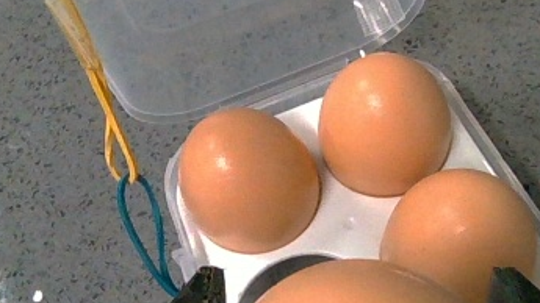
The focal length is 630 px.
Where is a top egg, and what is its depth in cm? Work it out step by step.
Location: (387, 114)
Edges: (385, 53), (385, 196)
Size in pixels = 196 − 53 = 143 px
Real size ≈ 4.3 cm
Distance from the camera = focal length × real size ÷ size in pixels = 630 × 4.3 ÷ 143 = 18.9 cm
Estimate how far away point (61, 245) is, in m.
0.234
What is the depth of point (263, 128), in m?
0.182
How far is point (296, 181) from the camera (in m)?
0.181
